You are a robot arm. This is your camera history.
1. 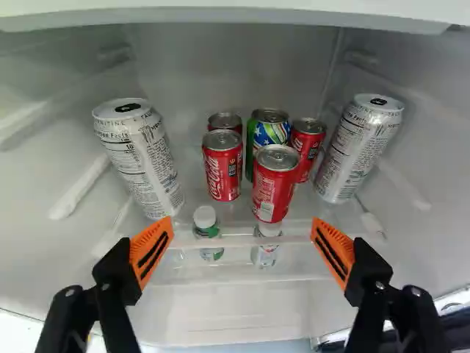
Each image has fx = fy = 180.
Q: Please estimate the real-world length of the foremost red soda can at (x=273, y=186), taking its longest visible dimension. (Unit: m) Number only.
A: 0.113
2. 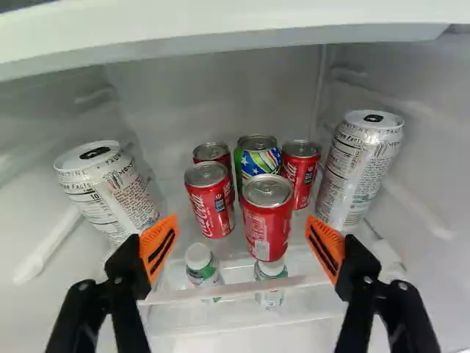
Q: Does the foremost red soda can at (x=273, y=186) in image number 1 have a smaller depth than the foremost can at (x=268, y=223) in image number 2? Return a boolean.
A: false
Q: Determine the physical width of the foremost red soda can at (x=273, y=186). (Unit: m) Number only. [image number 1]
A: 0.053
